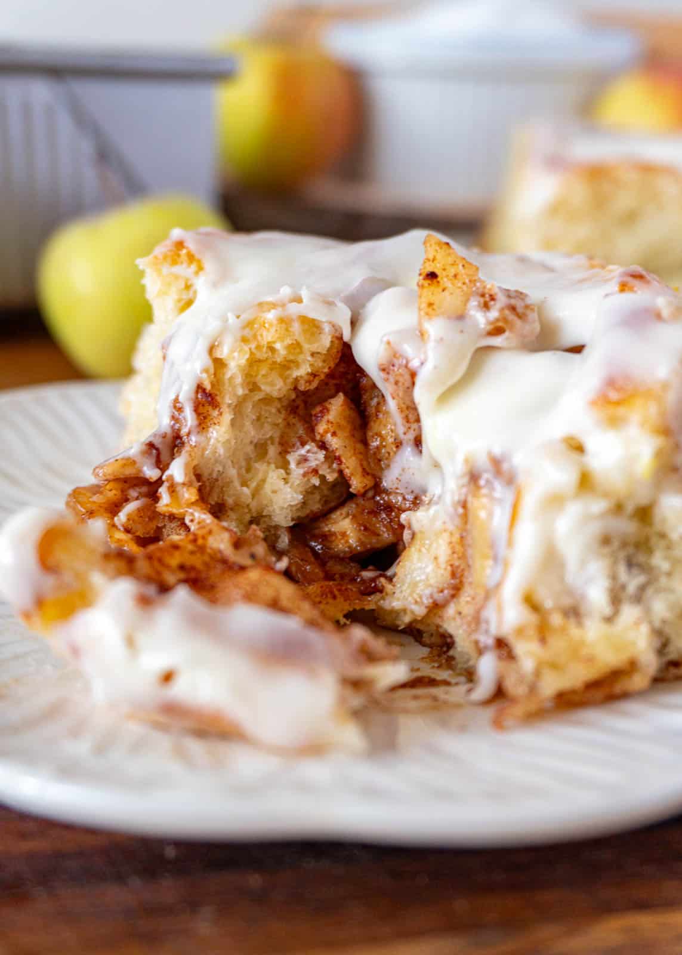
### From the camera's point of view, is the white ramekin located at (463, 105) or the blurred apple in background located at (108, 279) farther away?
the white ramekin

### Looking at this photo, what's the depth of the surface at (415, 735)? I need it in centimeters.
~31.7 centimeters

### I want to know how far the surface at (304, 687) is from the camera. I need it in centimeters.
~30.6 centimeters

